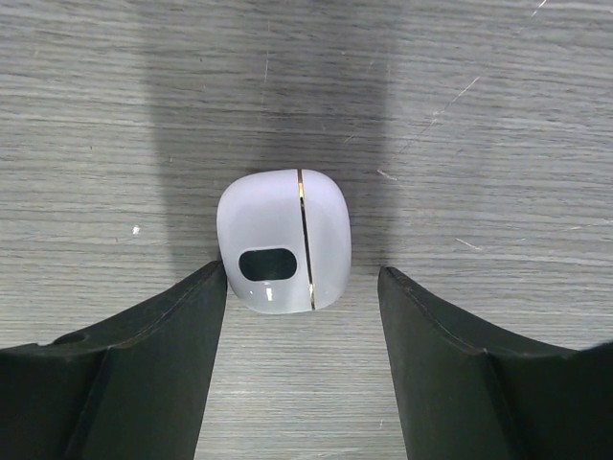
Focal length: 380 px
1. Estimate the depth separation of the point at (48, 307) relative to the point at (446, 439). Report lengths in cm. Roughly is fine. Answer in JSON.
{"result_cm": 8}
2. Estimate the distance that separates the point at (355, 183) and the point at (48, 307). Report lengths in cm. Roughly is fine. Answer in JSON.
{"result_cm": 14}
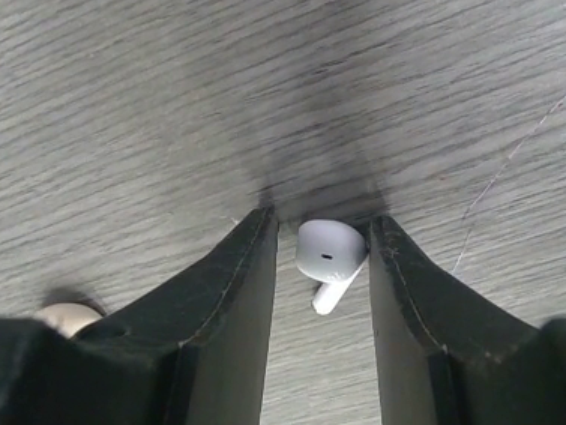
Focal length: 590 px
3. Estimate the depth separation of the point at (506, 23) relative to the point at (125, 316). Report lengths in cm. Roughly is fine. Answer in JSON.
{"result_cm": 3}
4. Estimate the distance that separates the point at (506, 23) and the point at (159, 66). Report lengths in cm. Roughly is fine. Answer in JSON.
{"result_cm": 8}
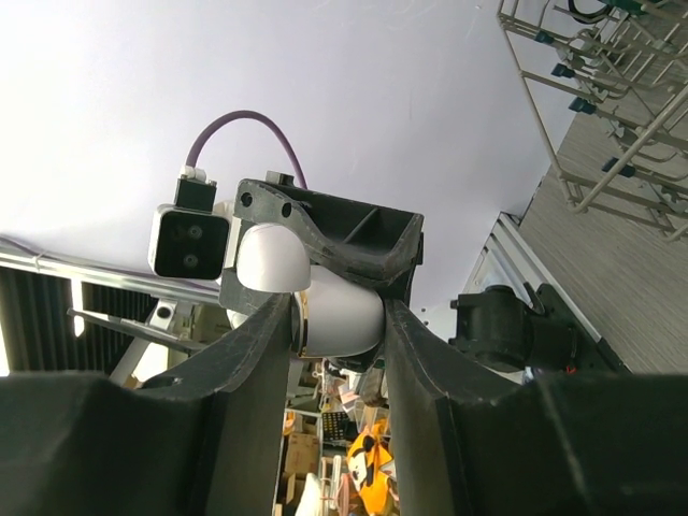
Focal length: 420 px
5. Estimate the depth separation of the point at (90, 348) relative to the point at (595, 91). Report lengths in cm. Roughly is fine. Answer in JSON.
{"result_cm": 329}
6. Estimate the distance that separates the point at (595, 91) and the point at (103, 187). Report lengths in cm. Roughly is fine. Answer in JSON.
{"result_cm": 74}
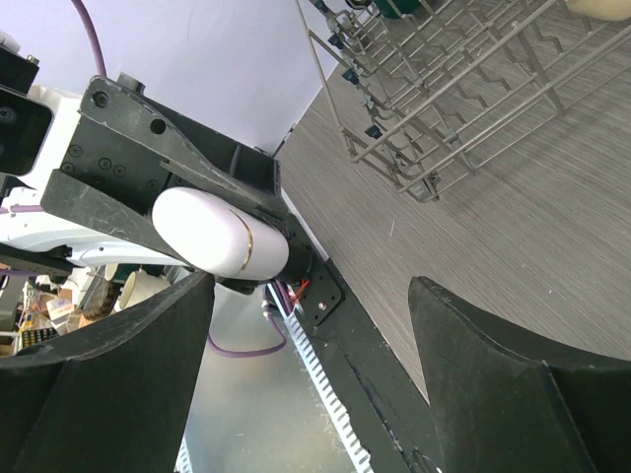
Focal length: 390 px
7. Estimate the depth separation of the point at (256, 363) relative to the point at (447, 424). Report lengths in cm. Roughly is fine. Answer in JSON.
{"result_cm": 52}
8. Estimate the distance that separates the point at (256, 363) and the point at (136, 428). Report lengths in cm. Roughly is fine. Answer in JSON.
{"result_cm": 57}
